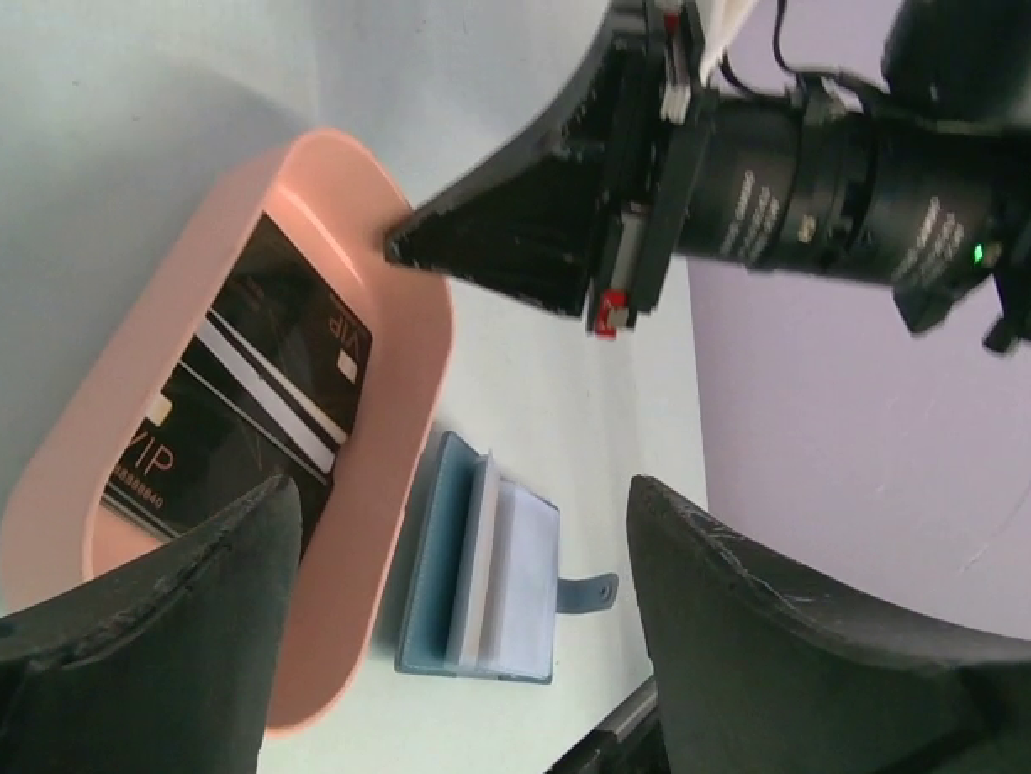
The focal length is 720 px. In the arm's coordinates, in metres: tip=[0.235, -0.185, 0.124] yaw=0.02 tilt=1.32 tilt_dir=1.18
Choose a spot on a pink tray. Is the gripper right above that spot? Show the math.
Pink tray: pixel (320, 185)
Spot straight below the gripper: (161, 511)
Gap right in the picture ≈ 0.050 m
Gap up in the picture ≈ 0.121 m
Picture right, in the arm's axes = (cos(yaw), sin(yaw)) = (cos(0.02), sin(0.02)) = (1.000, 0.020)
Picture up, in the arm's axes = (-sin(yaw), cos(yaw)) = (-0.020, 1.000)
Move = gap right * picture right + gap up * picture up = 0.050 * (1.000, 0.020) + 0.121 * (-0.020, 1.000) = (0.048, 0.122) m
Goal = tip + move = (0.235, -0.185) + (0.048, 0.122) = (0.283, -0.063) m
Distance to move = sqrt(0.048^2 + 0.122^2) = 0.131 m
Lined up (within 0.02 m)? 0.131 >= 0.02, so no
